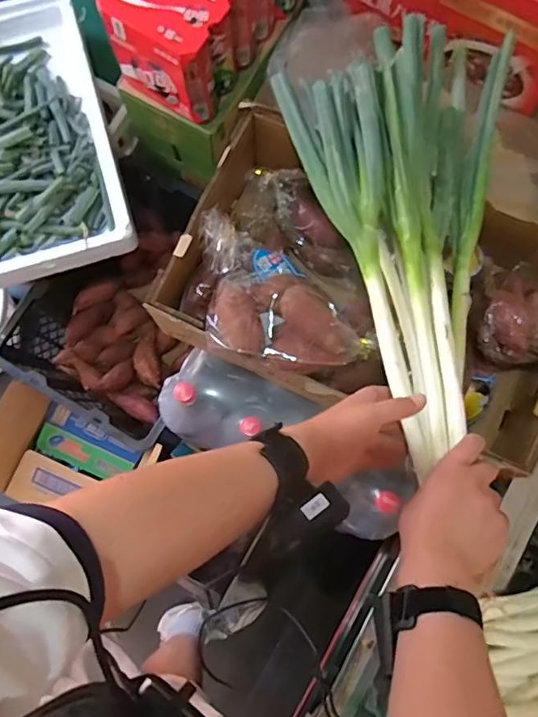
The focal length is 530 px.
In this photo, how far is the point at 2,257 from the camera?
37.57 inches

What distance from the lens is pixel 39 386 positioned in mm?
1034

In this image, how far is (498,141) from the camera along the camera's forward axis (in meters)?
0.990

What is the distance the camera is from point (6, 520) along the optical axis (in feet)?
0.958

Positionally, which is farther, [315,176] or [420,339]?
[315,176]

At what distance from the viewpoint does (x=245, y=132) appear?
2.338 ft

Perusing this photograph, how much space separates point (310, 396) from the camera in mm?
692

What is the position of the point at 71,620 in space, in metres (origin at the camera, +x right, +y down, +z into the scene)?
(-0.107, 0.142, 0.278)

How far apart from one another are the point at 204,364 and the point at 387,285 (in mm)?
310

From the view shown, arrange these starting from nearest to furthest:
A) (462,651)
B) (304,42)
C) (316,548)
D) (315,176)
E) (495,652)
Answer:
(462,651) < (495,652) < (315,176) < (304,42) < (316,548)

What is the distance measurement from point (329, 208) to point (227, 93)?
16.25 inches

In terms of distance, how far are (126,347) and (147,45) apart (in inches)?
24.08

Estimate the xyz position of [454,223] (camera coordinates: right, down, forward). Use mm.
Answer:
(226, -164, 661)

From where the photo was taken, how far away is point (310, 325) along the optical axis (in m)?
0.595

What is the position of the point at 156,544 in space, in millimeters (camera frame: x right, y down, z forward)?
(-74, 122, 339)

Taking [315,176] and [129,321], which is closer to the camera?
[315,176]

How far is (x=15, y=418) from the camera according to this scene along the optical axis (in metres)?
1.016

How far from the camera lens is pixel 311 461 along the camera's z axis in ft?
1.523

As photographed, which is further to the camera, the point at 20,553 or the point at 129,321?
the point at 129,321

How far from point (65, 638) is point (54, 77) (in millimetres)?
1078

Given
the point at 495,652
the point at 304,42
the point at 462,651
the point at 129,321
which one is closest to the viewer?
the point at 462,651

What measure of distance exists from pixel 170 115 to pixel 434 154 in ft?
1.570

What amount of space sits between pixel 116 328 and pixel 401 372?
2.626ft
